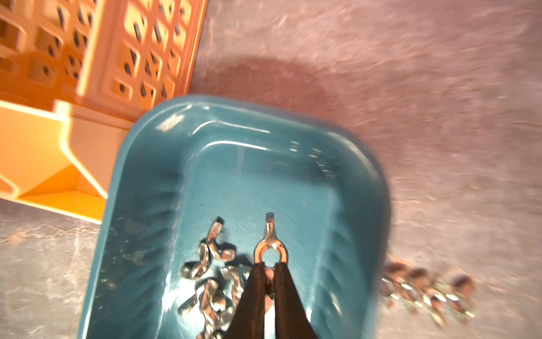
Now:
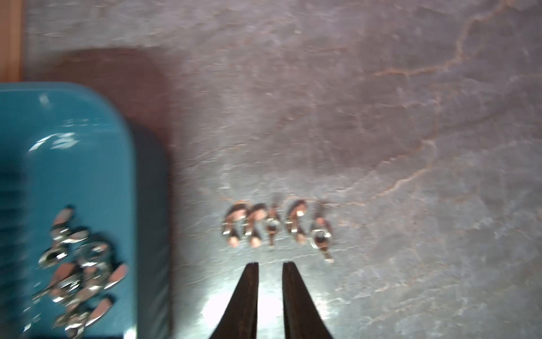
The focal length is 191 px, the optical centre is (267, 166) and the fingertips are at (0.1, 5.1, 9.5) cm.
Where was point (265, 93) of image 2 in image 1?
[451, 153]
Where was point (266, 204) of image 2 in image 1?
[428, 271]
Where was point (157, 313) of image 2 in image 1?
out of view
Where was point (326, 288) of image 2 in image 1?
out of view
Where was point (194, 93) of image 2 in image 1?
[374, 134]
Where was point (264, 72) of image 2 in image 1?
[455, 130]
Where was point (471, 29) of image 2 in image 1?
out of view
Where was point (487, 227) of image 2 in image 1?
out of view
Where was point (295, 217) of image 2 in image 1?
[462, 295]
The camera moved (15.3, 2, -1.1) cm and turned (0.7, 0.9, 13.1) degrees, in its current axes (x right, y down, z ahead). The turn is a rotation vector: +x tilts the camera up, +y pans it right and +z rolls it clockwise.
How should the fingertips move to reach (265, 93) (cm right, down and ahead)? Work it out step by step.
Same point in image 1: (451, 153)
Lens distortion: small
With the camera's turn undone = (451, 153) rotated by (-0.7, -0.9, -13.1) degrees = (438, 115)
Parallax in x = 438 - 265 = 173 px
Pixels from centre = 438 - 267 = 171 px
Depth = (focal length * move right - pixels from centre * move ahead) / parallax = (191 * 15.3 - 171 * (-1.1)) / 173 = (2922.3 - (-188.1)) / 173 = 3110.4 / 173 = 18.0 cm
Right of the camera: about -0.2 cm
Down from the camera: about -6.5 cm
From the fingertips = (right, down, depth) - fingertips = (-0.2, -6.5, 18.0) - (0.1, 5.1, 9.5) = (-0.3, -11.6, 8.5) cm
Between the fingers? no
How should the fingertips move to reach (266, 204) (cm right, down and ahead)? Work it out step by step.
Same point in image 1: (428, 271)
Lens distortion: small
With the camera's turn undone = (428, 271) rotated by (-0.7, -0.9, -13.1) degrees = (443, 234)
Parallax in x = 443 - 266 = 177 px
Pixels from centre = 443 - 267 = 176 px
Depth = (focal length * move right - pixels from centre * move ahead) / parallax = (191 * 15.3 - 176 * (-1.1)) / 177 = (2922.3 - (-193.6)) / 177 = 3115.9 / 177 = 17.6 cm
Right of the camera: about -0.1 cm
Down from the camera: about 3.3 cm
From the fingertips = (right, down, depth) - fingertips = (-0.1, 3.3, 17.6) - (0.1, 5.1, 9.5) = (-0.2, -1.8, 8.1) cm
Between the fingers? no
